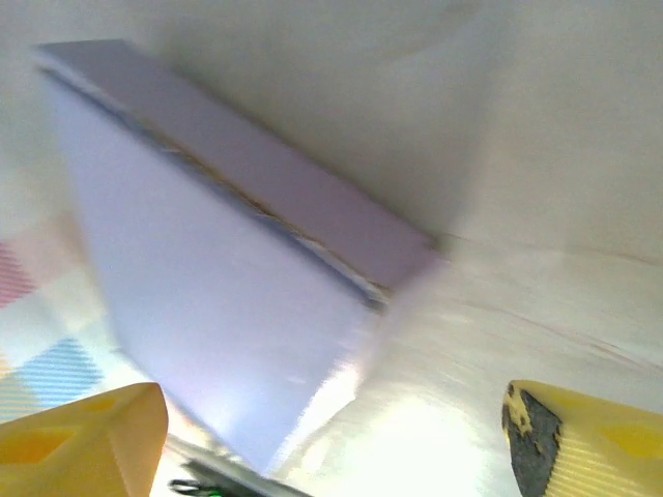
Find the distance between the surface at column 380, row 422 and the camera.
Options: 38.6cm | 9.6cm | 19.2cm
19.2cm
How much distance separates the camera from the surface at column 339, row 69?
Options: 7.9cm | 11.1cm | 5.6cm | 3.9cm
11.1cm
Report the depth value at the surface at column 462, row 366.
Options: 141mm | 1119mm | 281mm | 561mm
141mm
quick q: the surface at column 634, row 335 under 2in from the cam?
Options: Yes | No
No
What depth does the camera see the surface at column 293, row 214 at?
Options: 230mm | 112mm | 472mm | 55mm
112mm
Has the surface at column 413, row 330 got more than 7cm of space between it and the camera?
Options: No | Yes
Yes
